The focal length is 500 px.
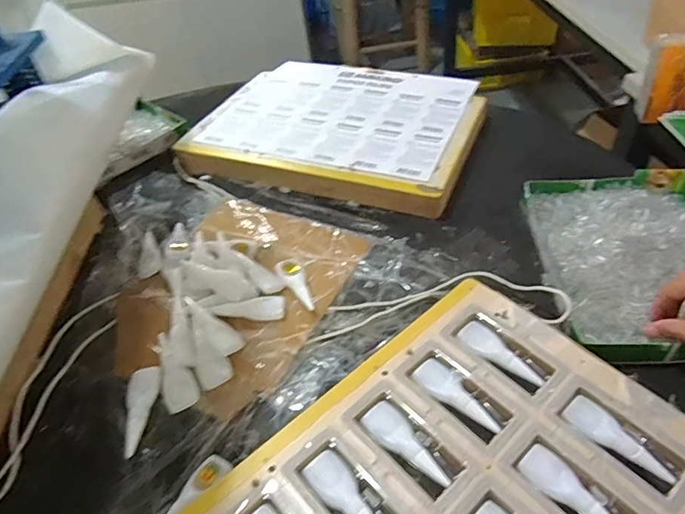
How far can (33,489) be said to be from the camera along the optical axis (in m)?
0.44

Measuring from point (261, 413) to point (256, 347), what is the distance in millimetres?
70

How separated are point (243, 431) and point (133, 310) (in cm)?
20.7

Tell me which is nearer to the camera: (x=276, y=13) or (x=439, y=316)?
(x=439, y=316)

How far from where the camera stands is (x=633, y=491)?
14.01 inches

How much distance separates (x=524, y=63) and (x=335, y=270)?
7.294 feet

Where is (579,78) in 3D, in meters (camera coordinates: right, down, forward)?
(1.054, -0.792, 2.167)

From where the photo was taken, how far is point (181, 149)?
74.7cm

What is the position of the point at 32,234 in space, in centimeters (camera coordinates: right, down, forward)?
(-26.4, -1.9, 43.7)

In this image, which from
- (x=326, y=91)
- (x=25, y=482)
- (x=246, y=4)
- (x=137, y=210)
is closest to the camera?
(x=25, y=482)

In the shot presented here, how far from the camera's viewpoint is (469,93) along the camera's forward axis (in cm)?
78.9

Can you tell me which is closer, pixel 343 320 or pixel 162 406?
pixel 162 406

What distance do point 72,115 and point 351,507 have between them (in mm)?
483

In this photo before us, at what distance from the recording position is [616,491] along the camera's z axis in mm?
358

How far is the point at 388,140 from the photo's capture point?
71.8cm

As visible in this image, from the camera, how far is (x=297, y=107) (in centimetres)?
81.6

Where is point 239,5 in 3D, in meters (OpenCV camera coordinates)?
(-0.464, -1.137, 2.274)

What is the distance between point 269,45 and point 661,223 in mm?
2216

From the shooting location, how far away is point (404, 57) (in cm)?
274.9

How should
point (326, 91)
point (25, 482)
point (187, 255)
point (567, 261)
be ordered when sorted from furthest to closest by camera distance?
point (326, 91)
point (187, 255)
point (567, 261)
point (25, 482)

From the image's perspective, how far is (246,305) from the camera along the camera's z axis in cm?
53.8

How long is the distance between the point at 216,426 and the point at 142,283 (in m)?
0.21

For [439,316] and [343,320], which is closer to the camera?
[439,316]
